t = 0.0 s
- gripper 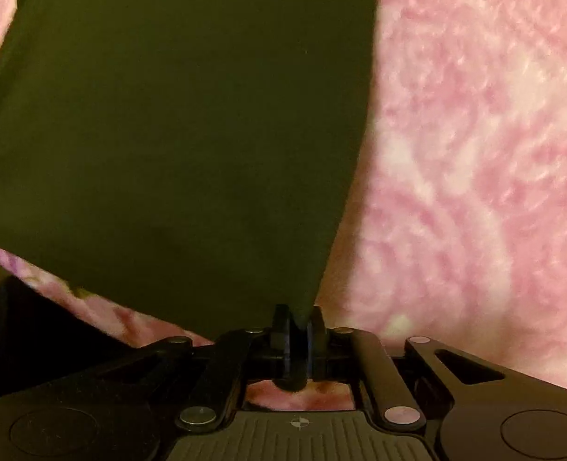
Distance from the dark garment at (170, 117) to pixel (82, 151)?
Pixel (82, 151) and the dark garment at (170, 117) are 2.2 in apart.
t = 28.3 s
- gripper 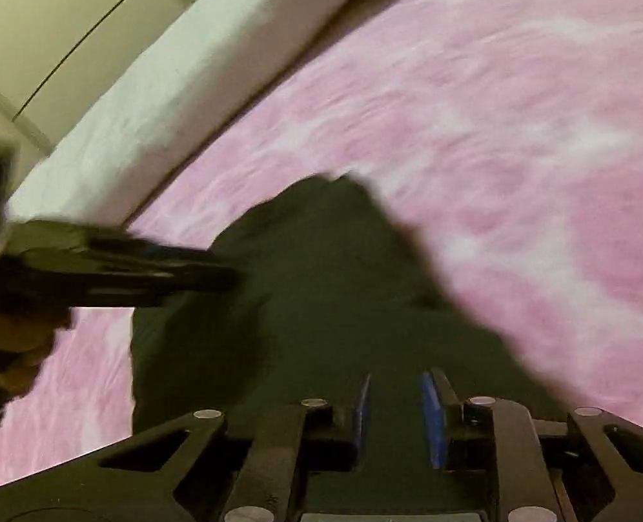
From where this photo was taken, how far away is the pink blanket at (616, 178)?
In this image, the depth of the pink blanket at (616, 178) is roughly 9.3 in.
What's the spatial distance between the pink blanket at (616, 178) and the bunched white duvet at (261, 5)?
A straight line from the pink blanket at (616, 178) to the bunched white duvet at (261, 5) would be 19.7 in long.
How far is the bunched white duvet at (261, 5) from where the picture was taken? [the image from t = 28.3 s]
The camera is separated from the bunched white duvet at (261, 5) by 22.1 in.
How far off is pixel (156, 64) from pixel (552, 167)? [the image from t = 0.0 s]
The segment joining pixel (552, 167) and pixel (156, 64) has a length of 7.6 in.
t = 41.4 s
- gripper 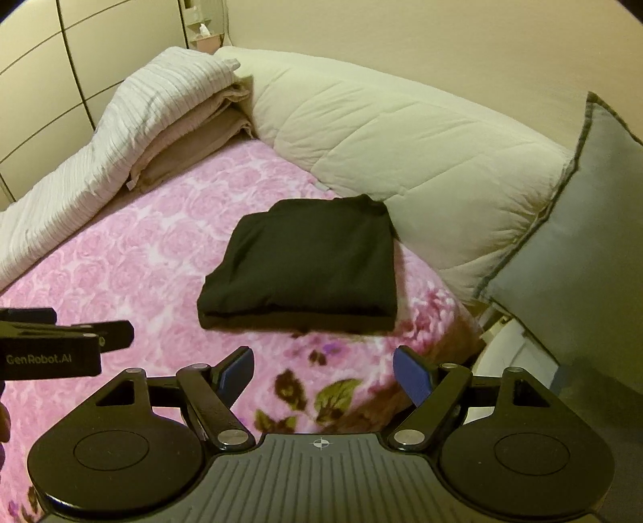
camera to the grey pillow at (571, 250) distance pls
From the viewpoint of this photo, the grey pillow at (571, 250) is 12.6 in away.
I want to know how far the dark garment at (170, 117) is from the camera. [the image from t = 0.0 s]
The estimated depth of the dark garment at (170, 117) from the camera is 5.8 in.
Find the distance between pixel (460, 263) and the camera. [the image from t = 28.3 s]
Pixel (460, 263) is at a depth of 10.9 in.
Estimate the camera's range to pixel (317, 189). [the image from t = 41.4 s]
The distance from the camera to pixel (317, 189) is 29.0 in.
